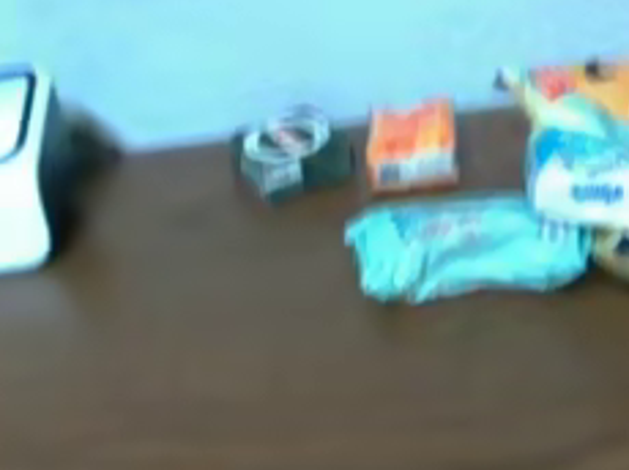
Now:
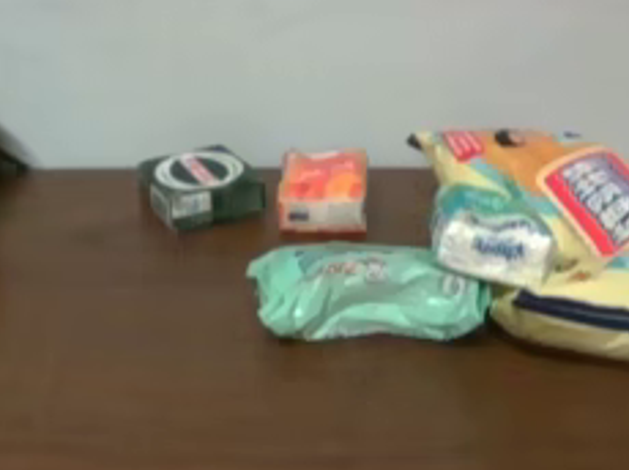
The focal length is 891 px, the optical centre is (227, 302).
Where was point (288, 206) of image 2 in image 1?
[378, 167]
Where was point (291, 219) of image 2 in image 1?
[382, 181]
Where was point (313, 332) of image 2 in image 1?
[415, 295]
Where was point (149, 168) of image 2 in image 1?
[238, 142]
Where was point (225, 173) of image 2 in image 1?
[312, 141]
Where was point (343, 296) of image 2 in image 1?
[441, 256]
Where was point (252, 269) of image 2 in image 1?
[350, 236]
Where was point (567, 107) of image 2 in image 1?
out of view
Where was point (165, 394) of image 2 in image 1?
[277, 369]
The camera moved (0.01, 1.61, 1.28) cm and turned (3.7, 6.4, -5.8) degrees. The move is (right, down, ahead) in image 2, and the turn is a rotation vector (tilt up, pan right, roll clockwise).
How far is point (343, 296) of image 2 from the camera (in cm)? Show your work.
Match in image 1: (441, 256)
Lens distortion: small
Without the rotation = (441, 256) rotated by (-3.7, -6.4, 5.8) degrees = (339, 330)
Shift in y = 330 - 296 = 34 px
Pixels from centre = 330 - 302 = 28 px
Depth = (focal length · move down - pixels from centre · move ahead) / shift = (891 · 1.61 - 28 · 1.28) / 34 = (1434.51 - 35.84) / 34 = 1398.67 / 34 = 41.1 cm
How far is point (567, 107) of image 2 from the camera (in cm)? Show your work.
Match in image 1: out of view, so can't triangulate
Depth ≈ 56.7 cm
